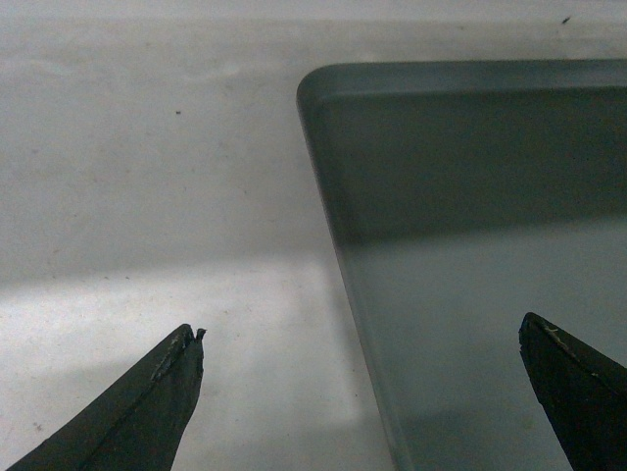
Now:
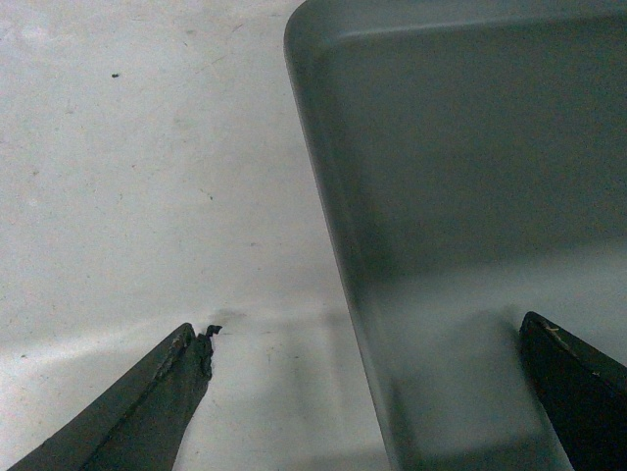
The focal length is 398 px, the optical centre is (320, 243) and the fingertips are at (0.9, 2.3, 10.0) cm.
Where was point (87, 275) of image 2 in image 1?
[164, 234]
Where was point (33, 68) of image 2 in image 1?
[122, 105]
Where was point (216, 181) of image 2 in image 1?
[248, 182]
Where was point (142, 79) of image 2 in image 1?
[196, 116]
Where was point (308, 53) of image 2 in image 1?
[312, 104]
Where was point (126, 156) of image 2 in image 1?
[187, 164]
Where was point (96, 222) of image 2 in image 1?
[168, 204]
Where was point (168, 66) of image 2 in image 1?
[214, 108]
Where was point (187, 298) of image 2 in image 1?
[229, 250]
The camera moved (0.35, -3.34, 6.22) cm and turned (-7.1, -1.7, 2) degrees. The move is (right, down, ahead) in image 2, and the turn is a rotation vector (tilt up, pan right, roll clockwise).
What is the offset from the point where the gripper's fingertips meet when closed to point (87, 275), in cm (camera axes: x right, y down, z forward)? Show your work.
In image 1: (164, 234)
Lens distortion: small
With the camera's turn undone = (164, 234) rotated by (7.1, 1.7, -2) degrees = (175, 190)
Parallax in x = 175 - 87 = 88 px
Pixels from centre = 175 - 320 = -145 px
Depth = (focal length · move right - pixels from centre · move ahead) / parallax = (398 · 0.35 - (-145) · 6.22) / 88 = (139.3 - (-901.9)) / 88 = 1041.2 / 88 = 11.8 cm
Right of the camera = (x - centre x) · depth / focal length = (87 - 320) · 11.8 / 398 = -6.9 cm
Down from the camera = (y - centre y) · depth / focal length = (275 - 243) · 11.8 / 398 = 0.9 cm
Offset = (right, down, depth) - fingertips = (-6.9, 0.9, 11.8) - (0.9, 2.3, 10.0) = (-7.8, -1.4, 1.8) cm
Between the fingers? no
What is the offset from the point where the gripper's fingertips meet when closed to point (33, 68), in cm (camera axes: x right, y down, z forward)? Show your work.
In image 1: (122, 105)
Lens distortion: small
With the camera's turn undone = (122, 105) rotated by (7.1, 1.7, -2) degrees = (121, 57)
Parallax in x = 121 - 33 = 88 px
Pixels from centre = 121 - 320 = -199 px
Depth = (focal length · move right - pixels from centre · move ahead) / parallax = (398 · 0.35 - (-199) · 6.22) / 88 = (139.3 - (-1237.78)) / 88 = 1377.08 / 88 = 15.6 cm
Right of the camera = (x - centre x) · depth / focal length = (33 - 320) · 15.6 / 398 = -11.2 cm
Down from the camera = (y - centre y) · depth / focal length = (68 - 243) · 15.6 / 398 = -6.9 cm
Offset = (right, down, depth) - fingertips = (-11.2, -6.9, 15.6) - (0.9, 2.3, 10.0) = (-12.1, -9.2, 5.6) cm
Between the fingers? no
